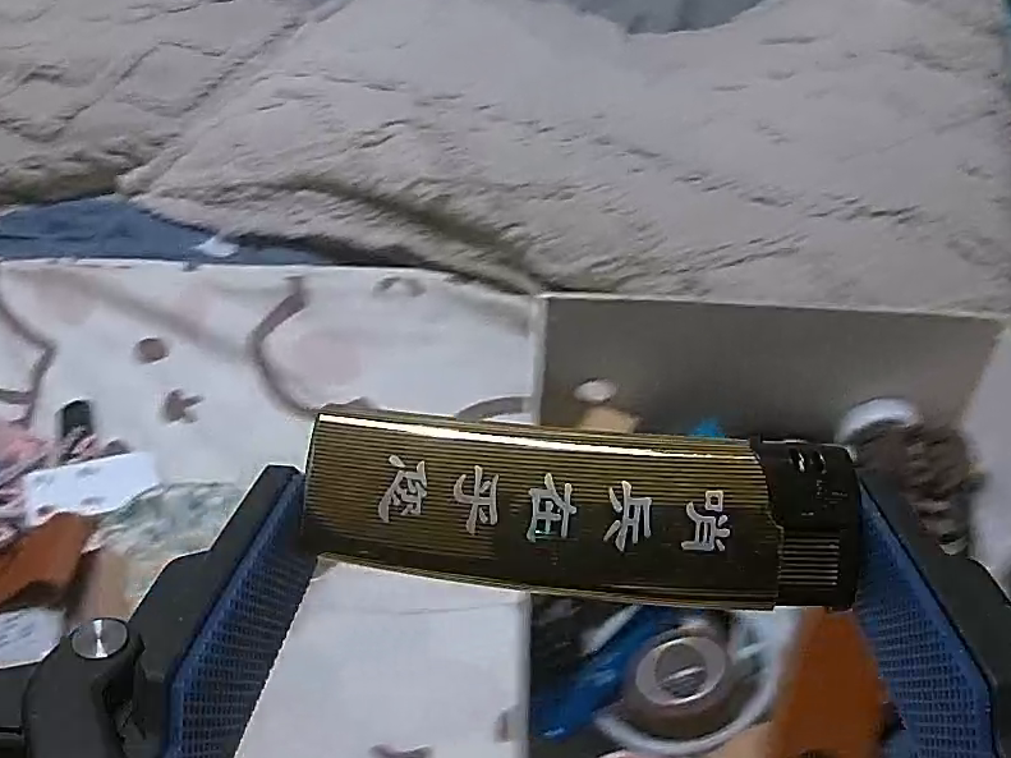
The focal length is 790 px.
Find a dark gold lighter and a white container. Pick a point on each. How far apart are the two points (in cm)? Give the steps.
Dark gold lighter: at (571, 517), depth ~ 10.3 cm
White container: at (763, 341), depth ~ 40.1 cm
Gap in the image plane ~ 9.7 cm
Depth gap = 40.1 - 10.3 = 29.8 cm
Distance = sqrt(gap in the image plane**2 + depth gap**2) = sqrt(9.7**2 + 29.8**2) = 31.3 cm
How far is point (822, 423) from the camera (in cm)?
43.9
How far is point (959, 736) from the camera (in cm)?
6.6
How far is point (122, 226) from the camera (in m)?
0.555
